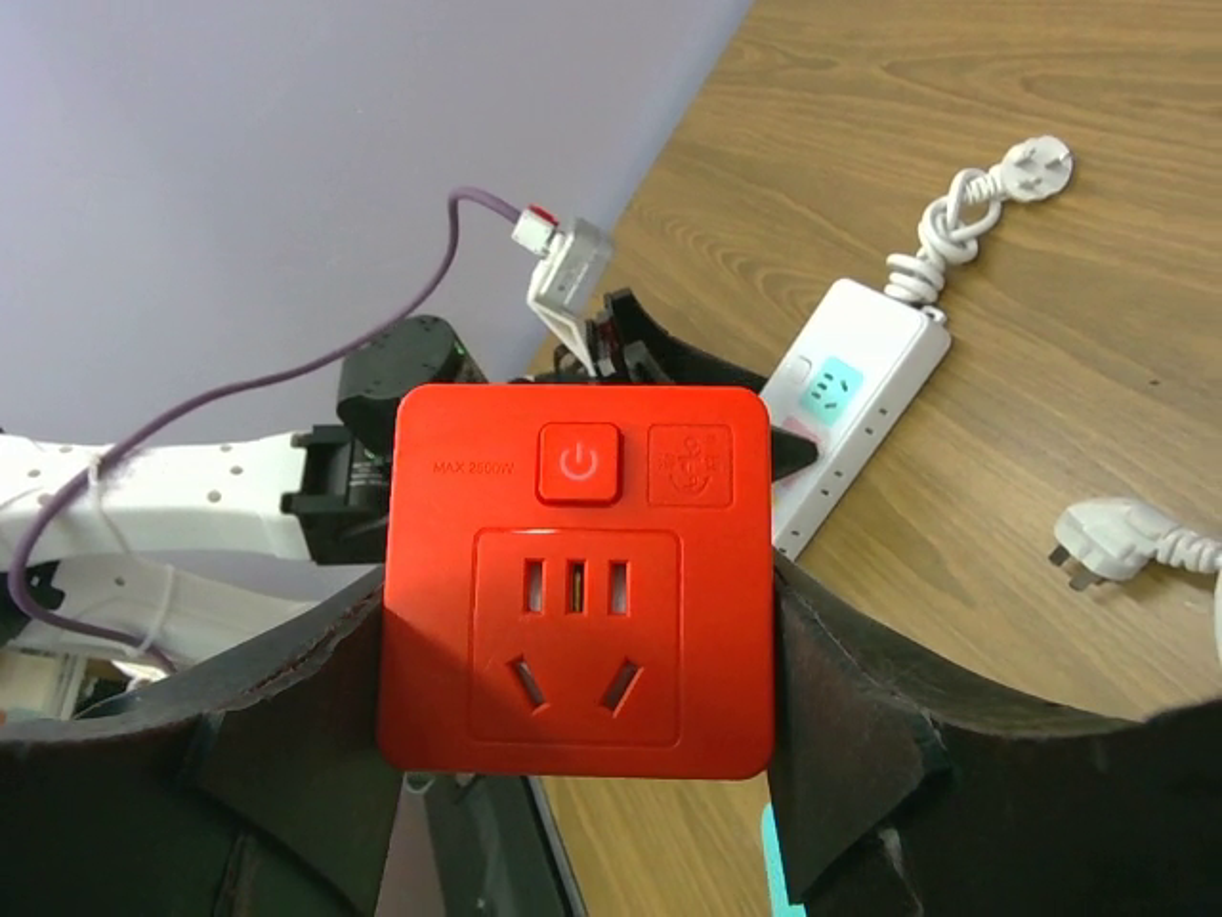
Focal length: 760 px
Of the red plug-in cube and the adapter at pixel [867, 348], which is a longer way from the camera?
Options: the adapter | the red plug-in cube
-> the adapter
Do you know how wide the red plug-in cube is?
Options: 125 mm | 27 mm | 58 mm | 12 mm
-> 58 mm
How far is the adapter at pixel [867, 348] to the red plug-in cube at pixel [579, 629]?
Options: 1277 mm | 351 mm | 184 mm | 669 mm
-> 351 mm
